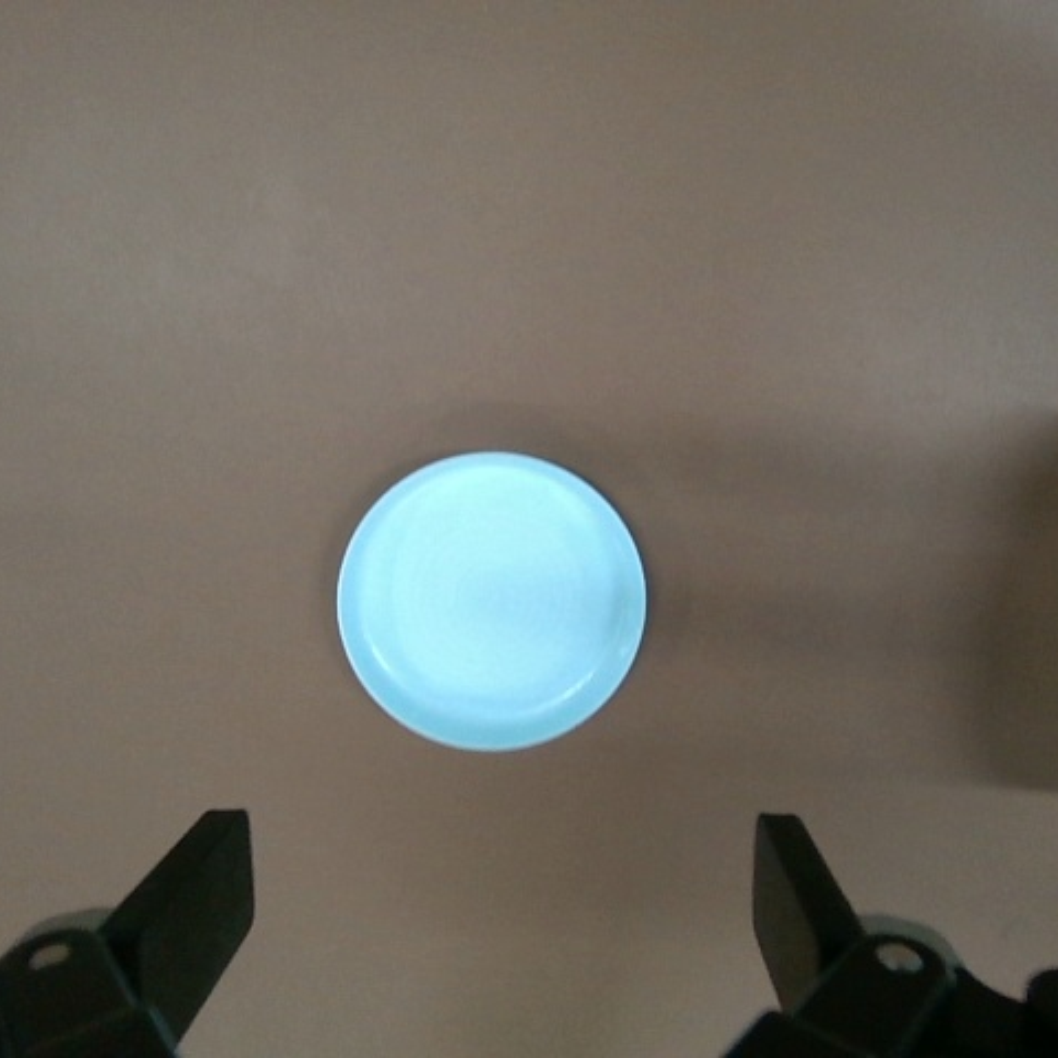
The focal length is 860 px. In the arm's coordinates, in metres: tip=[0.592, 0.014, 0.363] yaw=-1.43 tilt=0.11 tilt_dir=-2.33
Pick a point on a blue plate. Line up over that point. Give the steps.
Blue plate: at (488, 600)
Where the gripper would land: (496, 536)
Gap right in the image ≈ -0.007 m
Gap up in the image ≈ -0.040 m
Image right, in the arm's axes = (cos(yaw), sin(yaw)) = (cos(-1.43), sin(-1.43)) = (0.140, -0.990)
Image up, in the arm's axes = (-sin(yaw), cos(yaw)) = (0.990, 0.140)
Move = gap right × image right + gap up × image up = -0.007 × (0.140, -0.990) + (-0.040) × (0.990, 0.140) = (-0.041, 0.001) m
Goal = tip + move = (0.592, 0.014) + (-0.041, 0.001) = (0.551, 0.015) m
Length of the move = √((-0.041)² + 0.001²) = 0.041 m
Already lined up (within 0.02 m)? 0.041 ≥ 0.02, so no
